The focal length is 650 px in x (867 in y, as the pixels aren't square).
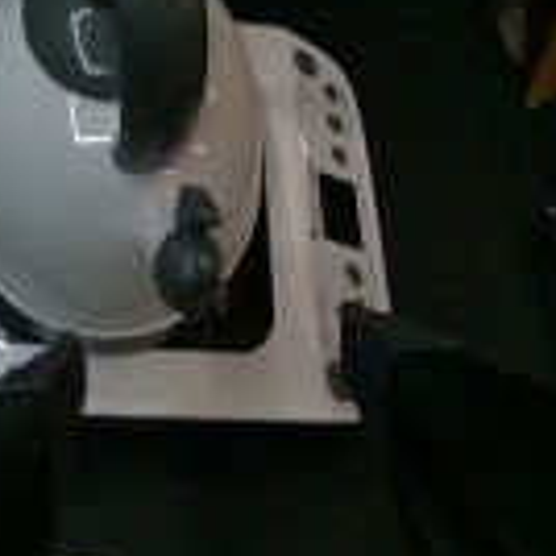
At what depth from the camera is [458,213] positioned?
26.6 centimetres

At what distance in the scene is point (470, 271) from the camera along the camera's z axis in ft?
0.84

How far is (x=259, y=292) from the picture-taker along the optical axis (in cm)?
19.7

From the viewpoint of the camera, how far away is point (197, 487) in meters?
0.19

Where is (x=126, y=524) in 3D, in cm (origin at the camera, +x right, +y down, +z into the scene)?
(-4.3, 5.3, 18.4)

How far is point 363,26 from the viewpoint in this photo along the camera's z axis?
0.29m

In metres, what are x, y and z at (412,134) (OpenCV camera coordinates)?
(0.055, -0.044, 0.274)

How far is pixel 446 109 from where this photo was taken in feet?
0.93

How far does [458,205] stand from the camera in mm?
267

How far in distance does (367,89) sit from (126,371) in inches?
6.02

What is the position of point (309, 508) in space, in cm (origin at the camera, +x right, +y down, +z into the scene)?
(0.9, 5.2, 20.1)

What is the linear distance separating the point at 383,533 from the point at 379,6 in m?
0.18

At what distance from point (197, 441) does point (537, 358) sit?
13.3 cm

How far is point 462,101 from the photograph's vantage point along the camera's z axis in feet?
0.95

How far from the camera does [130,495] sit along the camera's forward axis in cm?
18.7

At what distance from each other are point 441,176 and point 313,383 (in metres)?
0.11

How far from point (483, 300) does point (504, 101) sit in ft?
0.27

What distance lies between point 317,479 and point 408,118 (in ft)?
0.42
